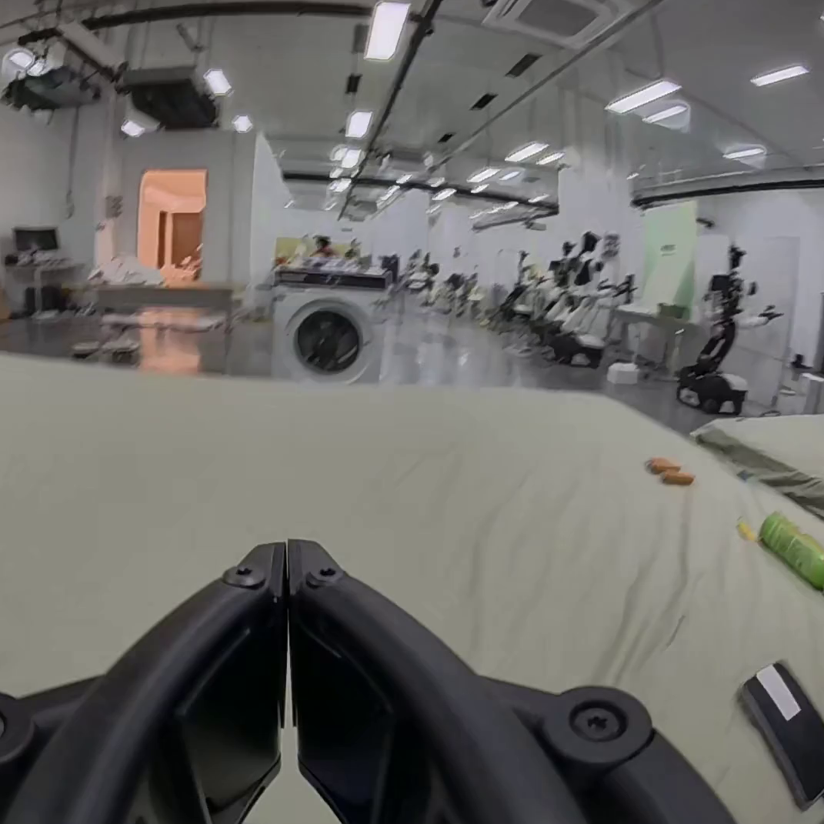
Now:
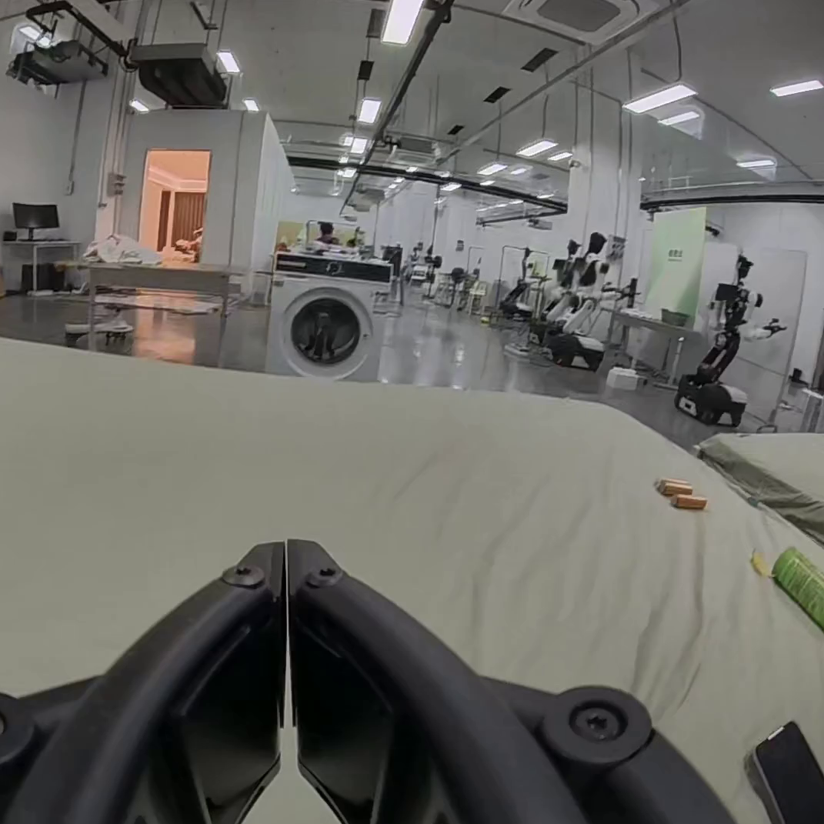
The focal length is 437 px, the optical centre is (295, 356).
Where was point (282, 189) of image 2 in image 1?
[278, 205]
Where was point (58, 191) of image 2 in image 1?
[56, 214]
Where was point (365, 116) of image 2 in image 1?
[355, 129]
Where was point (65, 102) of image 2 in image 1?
[60, 127]
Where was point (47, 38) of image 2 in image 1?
[38, 65]
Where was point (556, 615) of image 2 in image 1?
[546, 575]
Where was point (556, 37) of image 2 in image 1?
[538, 42]
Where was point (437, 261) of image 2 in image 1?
[434, 268]
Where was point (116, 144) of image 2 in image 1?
[112, 166]
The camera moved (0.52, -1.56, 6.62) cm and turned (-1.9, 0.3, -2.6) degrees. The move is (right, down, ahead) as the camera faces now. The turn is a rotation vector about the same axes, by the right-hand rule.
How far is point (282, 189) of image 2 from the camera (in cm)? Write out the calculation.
Match in image 1: (278, 205)
Lens distortion: small
Without the rotation = (278, 205) rotated by (1.9, -0.3, 2.6) degrees = (283, 188)
Parallax in x = 283 − 282 = 1 px, too small to triangulate
Depth ≈ 792.6 cm
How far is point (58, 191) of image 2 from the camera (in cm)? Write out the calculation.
Match in image 1: (56, 214)
Lens distortion: too large to triangulate
Depth ≈ 594.5 cm
